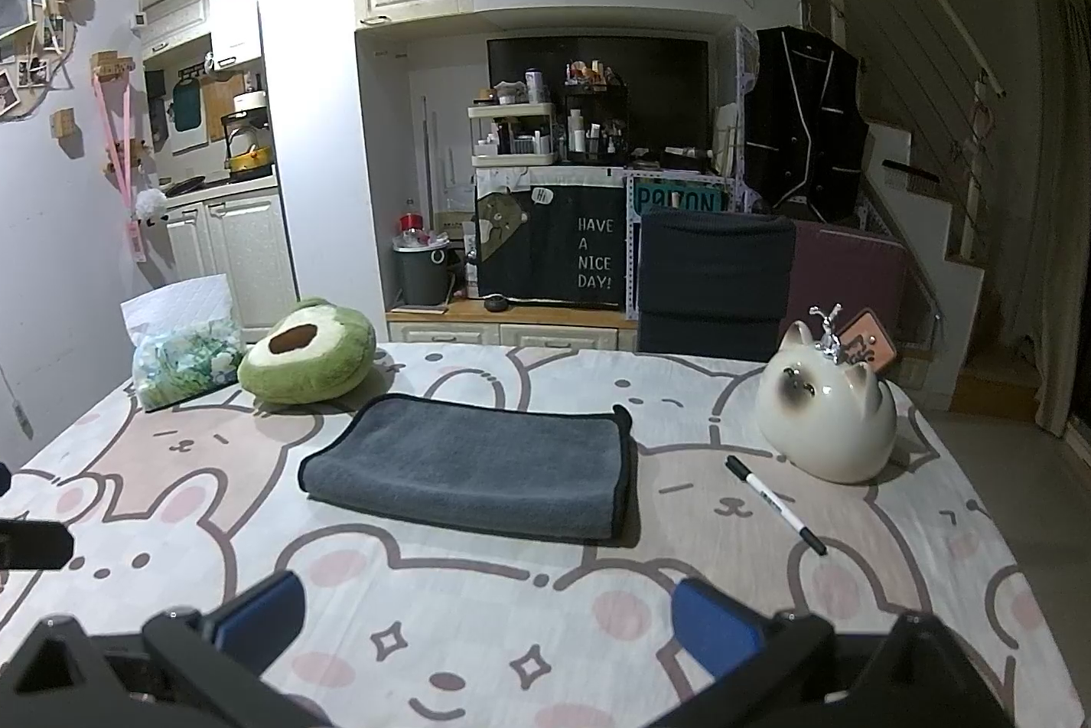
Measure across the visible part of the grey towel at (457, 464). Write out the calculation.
Actual size ~ 30.1 cm
Endpoints: (308, 457), (630, 474)
Size in pixels = sqrt((630 - 308)**2 + (474 - 457)**2) = 322 px
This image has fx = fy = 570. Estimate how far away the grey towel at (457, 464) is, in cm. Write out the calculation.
Distance from the camera = focal length * actual size / size in pixels = 570 * 30.1 / 322 = 53.3 cm
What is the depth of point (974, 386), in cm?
187.1
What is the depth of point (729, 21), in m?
1.487
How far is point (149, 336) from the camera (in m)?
0.696
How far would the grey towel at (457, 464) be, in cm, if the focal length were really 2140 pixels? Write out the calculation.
Distance from the camera = focal length * actual size / size in pixels = 2140 * 30.1 / 322 = 200.0 cm
